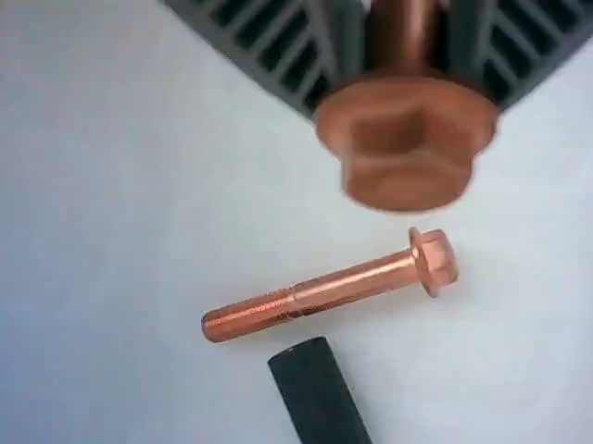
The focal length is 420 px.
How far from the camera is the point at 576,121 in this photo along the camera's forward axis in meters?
0.261

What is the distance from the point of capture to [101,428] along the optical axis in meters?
0.275

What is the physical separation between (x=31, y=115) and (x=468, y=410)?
33.4cm

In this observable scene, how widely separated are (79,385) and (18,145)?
0.152 metres

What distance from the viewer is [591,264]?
279mm

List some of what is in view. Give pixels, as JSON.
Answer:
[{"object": "loose copper bolt", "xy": [333, 288]}, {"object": "loose black sleeve", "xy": [317, 391]}]

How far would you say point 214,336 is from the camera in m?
0.265

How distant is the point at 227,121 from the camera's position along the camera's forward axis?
0.808ft

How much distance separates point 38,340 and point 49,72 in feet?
0.529

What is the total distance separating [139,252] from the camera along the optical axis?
10.11 inches

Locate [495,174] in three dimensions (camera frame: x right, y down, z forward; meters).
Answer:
(0.130, -0.026, 0.264)

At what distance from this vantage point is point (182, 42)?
237 millimetres

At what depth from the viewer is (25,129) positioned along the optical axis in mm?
239

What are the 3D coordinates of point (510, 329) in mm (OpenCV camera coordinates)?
(151, 76, 284)

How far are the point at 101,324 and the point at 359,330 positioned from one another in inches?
6.46
